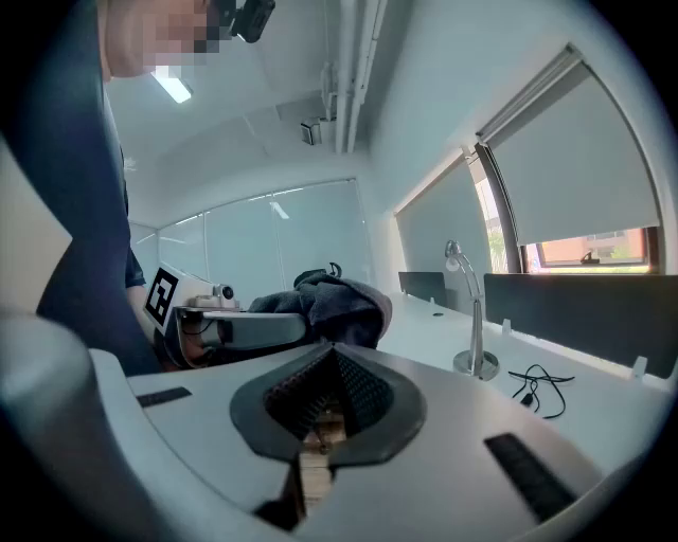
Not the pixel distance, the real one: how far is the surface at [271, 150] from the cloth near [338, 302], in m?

Approximately 2.980 m

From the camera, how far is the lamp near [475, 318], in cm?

Approximately 37.8 cm

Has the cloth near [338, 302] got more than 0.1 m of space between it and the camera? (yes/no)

Yes

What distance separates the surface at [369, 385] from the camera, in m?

Approximately 0.070 m

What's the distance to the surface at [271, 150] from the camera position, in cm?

Approximately 214.3 cm

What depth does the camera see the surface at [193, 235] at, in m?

Approximately 2.149 m

